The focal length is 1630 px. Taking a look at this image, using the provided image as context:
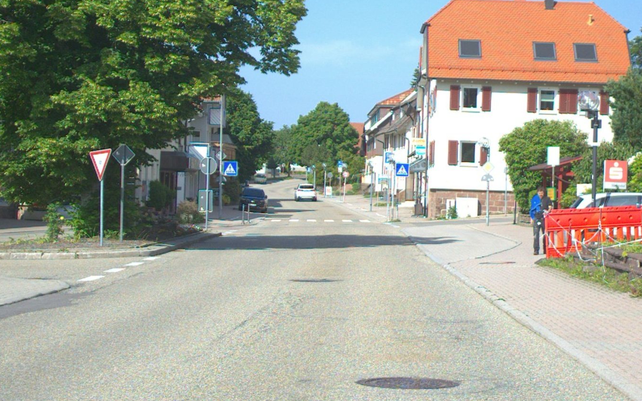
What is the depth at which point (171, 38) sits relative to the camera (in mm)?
39695

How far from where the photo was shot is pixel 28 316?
65.0 ft

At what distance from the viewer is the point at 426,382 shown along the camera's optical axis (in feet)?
42.9

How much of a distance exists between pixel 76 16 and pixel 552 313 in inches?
885

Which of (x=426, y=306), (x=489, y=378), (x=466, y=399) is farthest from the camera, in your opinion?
(x=426, y=306)

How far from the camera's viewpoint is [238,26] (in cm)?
4434

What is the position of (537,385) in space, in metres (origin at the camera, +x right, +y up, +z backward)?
(1.72, -1.46, -12.92)

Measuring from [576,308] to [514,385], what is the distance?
835 centimetres

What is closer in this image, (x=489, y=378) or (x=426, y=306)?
(x=489, y=378)

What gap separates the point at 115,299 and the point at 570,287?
7223 mm

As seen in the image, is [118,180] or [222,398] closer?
[222,398]

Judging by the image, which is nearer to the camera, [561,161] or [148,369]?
[148,369]

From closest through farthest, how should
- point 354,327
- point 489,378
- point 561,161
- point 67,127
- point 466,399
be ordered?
1. point 466,399
2. point 489,378
3. point 354,327
4. point 67,127
5. point 561,161

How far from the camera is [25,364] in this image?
14354 millimetres

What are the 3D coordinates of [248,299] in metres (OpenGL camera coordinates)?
(-1.03, -1.40, -23.25)

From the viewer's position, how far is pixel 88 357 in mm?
14935

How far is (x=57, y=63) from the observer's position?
136ft

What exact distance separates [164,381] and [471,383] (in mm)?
2467

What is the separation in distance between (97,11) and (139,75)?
192 cm

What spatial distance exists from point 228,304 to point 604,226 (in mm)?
13111

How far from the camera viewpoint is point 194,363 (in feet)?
47.3

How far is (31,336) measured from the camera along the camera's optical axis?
1712 centimetres

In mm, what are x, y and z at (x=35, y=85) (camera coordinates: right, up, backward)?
(-7305, 2938, -42072)
